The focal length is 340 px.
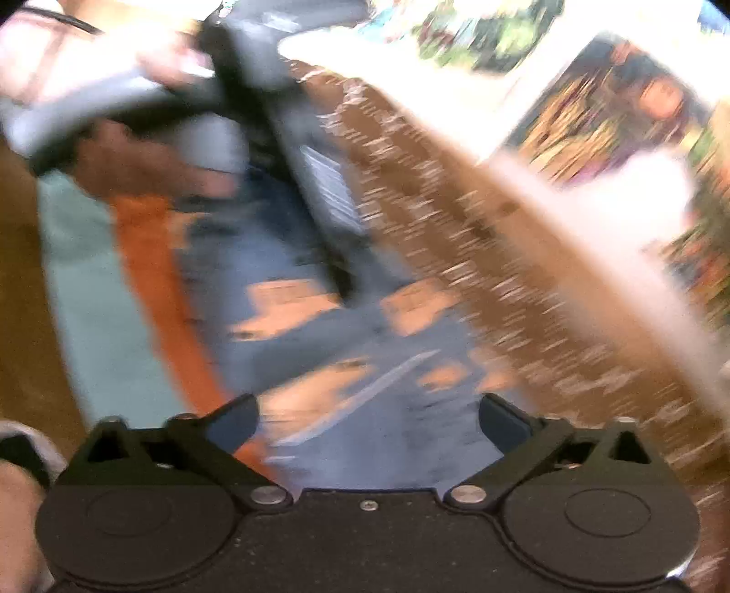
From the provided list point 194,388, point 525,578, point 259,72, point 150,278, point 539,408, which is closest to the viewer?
point 525,578

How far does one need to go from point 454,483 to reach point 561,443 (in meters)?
0.156

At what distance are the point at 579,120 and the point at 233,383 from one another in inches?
24.19

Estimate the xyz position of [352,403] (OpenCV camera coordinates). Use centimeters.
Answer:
(-1.1, 6.0, 22.5)

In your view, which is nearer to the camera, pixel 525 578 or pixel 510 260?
pixel 525 578

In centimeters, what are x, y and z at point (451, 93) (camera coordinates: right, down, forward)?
(15.2, -41.2, 52.7)

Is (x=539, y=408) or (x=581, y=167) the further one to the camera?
(x=581, y=167)

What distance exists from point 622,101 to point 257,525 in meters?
0.680

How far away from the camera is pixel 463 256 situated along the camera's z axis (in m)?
0.424

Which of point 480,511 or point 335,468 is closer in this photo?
point 480,511

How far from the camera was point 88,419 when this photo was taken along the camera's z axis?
0.413 feet

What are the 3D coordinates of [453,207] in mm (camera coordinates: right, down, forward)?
(113, -144, 434)

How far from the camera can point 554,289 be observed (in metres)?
0.452

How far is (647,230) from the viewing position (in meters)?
0.404

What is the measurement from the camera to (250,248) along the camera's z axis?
0.265m

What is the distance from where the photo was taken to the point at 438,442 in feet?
0.728

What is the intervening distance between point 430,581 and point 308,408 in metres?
0.184

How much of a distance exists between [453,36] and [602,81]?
0.298m

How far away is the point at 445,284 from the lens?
0.390m

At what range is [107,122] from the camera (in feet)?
0.333

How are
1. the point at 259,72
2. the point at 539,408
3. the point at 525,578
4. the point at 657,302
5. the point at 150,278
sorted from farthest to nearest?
the point at 657,302, the point at 539,408, the point at 150,278, the point at 259,72, the point at 525,578

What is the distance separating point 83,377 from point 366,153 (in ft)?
1.270

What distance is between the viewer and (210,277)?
0.236 meters
